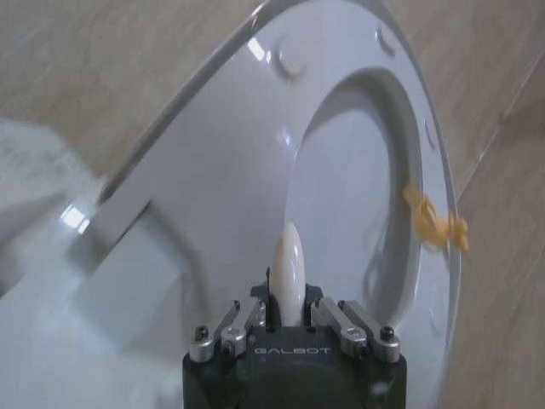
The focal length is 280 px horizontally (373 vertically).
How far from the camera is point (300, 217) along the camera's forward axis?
0.319 metres

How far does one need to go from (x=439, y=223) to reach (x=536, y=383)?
35.6 centimetres

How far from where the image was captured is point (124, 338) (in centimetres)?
23.8

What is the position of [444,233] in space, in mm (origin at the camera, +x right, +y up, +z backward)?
(226, -26, -361)

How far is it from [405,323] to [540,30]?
1.327 metres

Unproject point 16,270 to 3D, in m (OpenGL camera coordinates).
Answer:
(-0.204, -0.038, -0.219)

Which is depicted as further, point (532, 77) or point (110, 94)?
point (532, 77)

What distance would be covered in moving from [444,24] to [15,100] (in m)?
1.014

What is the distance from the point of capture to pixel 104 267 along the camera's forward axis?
0.773ft

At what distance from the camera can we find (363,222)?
369 millimetres

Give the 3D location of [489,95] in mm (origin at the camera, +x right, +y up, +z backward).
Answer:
(728, 281, -914)

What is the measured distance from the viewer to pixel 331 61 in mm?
297

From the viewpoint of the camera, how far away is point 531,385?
1.596 feet

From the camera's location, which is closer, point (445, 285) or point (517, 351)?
point (445, 285)

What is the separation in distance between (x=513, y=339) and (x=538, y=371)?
5.8cm

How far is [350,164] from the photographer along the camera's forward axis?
36.4cm

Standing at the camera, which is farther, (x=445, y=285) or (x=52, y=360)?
(x=445, y=285)

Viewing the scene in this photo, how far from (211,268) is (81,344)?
4.39 inches

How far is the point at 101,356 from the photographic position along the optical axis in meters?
0.226

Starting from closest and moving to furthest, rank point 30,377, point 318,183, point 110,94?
point 30,377, point 318,183, point 110,94

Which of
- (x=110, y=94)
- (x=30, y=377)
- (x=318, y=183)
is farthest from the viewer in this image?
(x=110, y=94)

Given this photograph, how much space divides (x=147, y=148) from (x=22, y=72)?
12.99 inches

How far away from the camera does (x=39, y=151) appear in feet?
0.915
